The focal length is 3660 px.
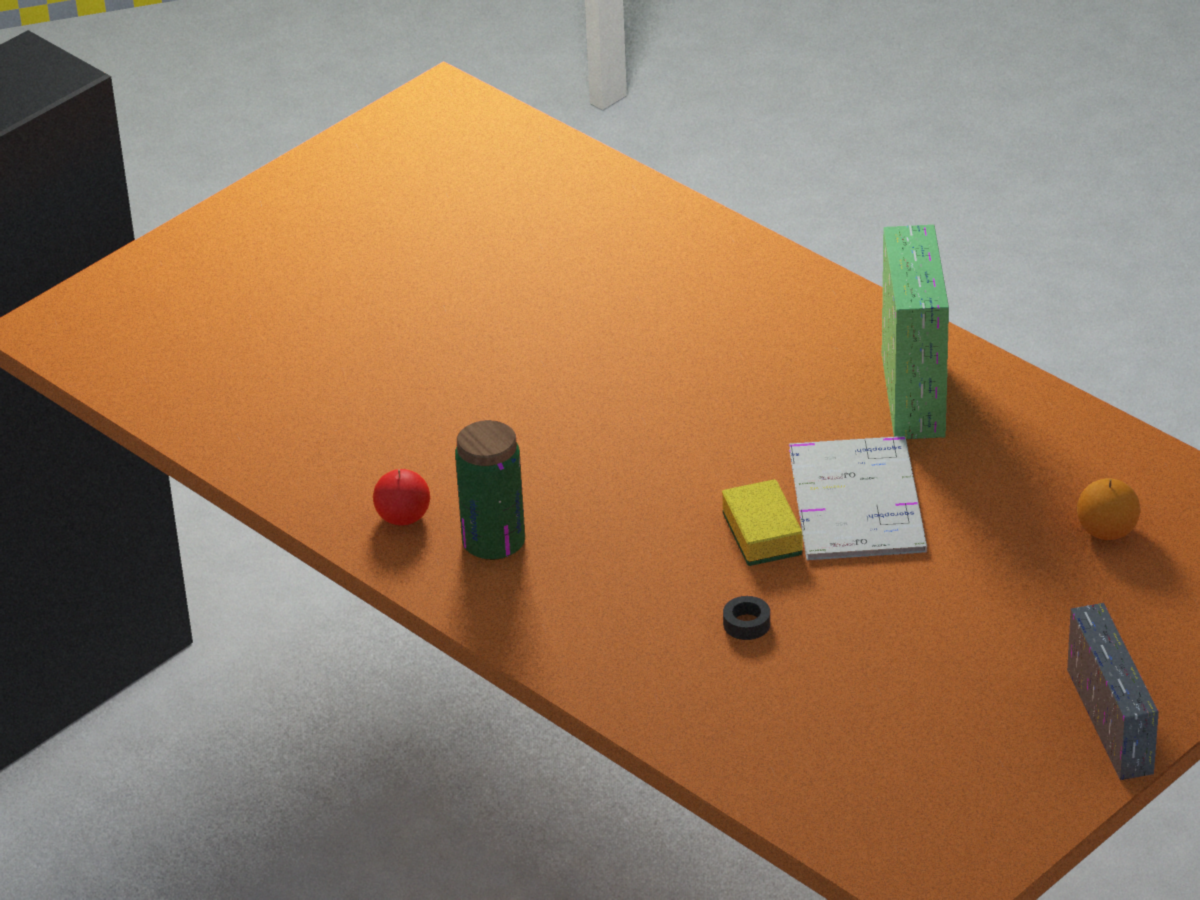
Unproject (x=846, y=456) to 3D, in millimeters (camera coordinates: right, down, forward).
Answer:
(287, 8, 4269)

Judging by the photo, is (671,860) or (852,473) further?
(671,860)

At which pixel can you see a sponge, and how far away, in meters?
[762,522], 4.143 meters

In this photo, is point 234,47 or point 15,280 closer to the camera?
point 15,280

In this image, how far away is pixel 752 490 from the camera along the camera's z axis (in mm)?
4188

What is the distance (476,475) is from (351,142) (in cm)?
88.8

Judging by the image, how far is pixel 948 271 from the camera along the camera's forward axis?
6.012 meters

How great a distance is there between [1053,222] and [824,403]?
1.840m

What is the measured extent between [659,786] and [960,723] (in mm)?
331

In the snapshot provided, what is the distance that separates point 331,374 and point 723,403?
1.576 feet

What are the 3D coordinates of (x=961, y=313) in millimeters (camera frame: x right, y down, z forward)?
(585, -221, 5922)

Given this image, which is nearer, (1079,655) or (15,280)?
(1079,655)

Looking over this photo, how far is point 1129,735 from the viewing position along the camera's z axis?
3.809 m

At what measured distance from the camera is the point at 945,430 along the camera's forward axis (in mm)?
4297

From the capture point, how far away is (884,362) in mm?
4393

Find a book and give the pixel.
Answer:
(857,498)

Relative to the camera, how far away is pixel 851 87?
644.6 centimetres

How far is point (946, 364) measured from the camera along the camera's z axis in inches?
166.76

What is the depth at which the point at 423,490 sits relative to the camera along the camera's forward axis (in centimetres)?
419.1
